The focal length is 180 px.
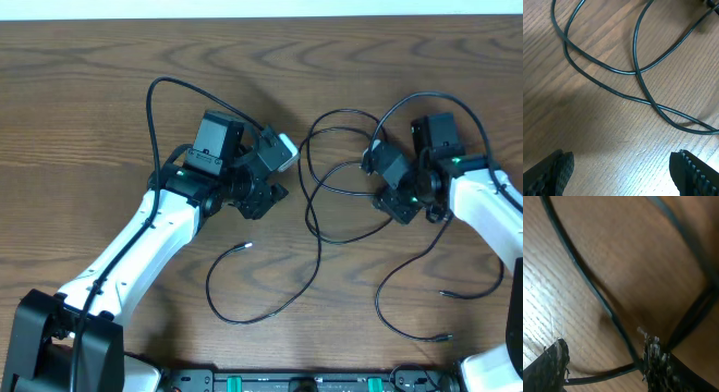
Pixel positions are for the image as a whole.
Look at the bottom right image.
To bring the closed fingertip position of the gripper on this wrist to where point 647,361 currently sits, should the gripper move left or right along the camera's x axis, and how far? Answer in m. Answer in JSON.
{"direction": "right", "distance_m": 0.021}

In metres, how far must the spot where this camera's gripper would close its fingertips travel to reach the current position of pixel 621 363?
0.042

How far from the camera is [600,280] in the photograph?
0.124 meters

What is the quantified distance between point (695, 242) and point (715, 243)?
0.013m

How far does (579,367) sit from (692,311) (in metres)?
0.092

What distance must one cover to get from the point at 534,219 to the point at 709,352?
0.515ft

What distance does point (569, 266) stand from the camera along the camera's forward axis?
0.398ft

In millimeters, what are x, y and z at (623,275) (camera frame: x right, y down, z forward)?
(2, -13, 125)

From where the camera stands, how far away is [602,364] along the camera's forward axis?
0.131 m

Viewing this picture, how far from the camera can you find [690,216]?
12.3 centimetres

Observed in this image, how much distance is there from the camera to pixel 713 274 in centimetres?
12.9

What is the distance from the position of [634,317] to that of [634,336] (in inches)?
0.57

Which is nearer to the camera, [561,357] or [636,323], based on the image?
[561,357]

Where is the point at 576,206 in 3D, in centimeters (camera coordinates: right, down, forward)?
(-3.1, -6.0, 11.7)

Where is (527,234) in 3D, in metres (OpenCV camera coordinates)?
(-0.065, -0.042, 0.117)

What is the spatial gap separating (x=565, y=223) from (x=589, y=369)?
10.7cm

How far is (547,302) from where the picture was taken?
0.123m

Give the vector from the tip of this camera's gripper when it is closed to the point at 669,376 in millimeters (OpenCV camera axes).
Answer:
(28, -5, -28)

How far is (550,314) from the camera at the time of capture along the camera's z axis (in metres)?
0.124

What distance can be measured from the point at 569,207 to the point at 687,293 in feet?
0.333

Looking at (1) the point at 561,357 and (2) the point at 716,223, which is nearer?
(1) the point at 561,357

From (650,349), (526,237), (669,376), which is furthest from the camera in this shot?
(526,237)

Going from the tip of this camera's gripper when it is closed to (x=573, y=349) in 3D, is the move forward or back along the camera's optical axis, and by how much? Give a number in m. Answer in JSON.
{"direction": "forward", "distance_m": 0.034}

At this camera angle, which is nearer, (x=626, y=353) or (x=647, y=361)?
(x=647, y=361)

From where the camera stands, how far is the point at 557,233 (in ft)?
0.387

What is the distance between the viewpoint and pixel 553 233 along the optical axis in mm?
118

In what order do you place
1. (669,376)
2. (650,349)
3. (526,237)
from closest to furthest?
1. (669,376)
2. (650,349)
3. (526,237)
